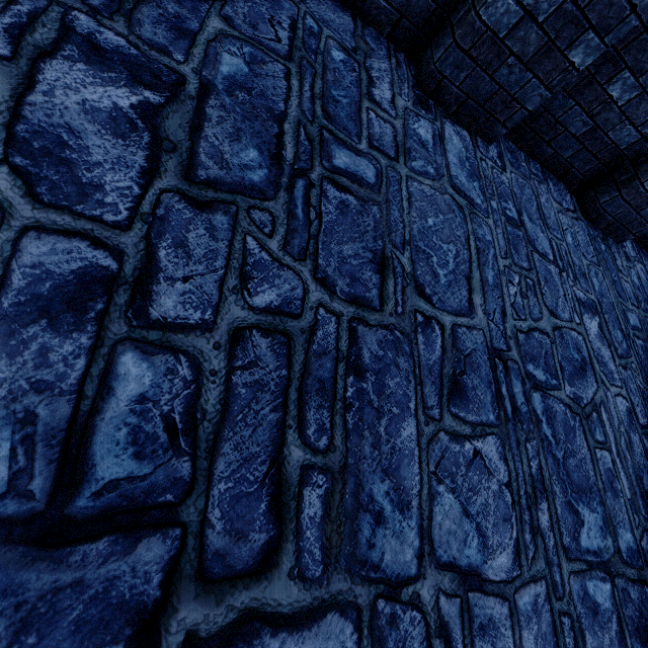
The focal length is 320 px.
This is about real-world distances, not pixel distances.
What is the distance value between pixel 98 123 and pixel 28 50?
31 centimetres

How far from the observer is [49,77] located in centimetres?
114

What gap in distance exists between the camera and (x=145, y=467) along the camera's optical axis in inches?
36.2

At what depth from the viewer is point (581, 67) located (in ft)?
8.15

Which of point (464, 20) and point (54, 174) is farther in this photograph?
point (464, 20)

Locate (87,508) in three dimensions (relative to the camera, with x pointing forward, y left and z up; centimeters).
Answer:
(83, 61, -47)

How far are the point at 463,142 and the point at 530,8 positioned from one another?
853 millimetres

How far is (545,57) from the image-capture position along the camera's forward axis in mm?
2432

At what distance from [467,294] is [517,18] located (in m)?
1.96

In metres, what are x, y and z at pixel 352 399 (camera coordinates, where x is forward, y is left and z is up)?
(1.36, -0.12, -0.32)

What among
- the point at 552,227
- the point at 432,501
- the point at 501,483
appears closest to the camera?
the point at 432,501

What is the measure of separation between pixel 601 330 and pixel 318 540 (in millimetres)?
3346

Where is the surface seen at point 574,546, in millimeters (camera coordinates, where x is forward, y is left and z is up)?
(1796, -1389, -1232)

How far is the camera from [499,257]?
2459 millimetres

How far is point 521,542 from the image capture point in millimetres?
1595

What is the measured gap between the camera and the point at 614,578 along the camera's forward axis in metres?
1.89

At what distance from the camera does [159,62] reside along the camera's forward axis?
1407 millimetres

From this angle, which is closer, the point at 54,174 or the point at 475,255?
the point at 54,174

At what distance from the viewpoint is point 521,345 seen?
2205 millimetres

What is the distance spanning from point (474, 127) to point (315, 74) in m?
1.74

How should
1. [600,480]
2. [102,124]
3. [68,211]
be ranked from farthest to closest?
[600,480] > [102,124] > [68,211]

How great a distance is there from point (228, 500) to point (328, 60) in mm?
2552

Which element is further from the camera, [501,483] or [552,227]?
[552,227]
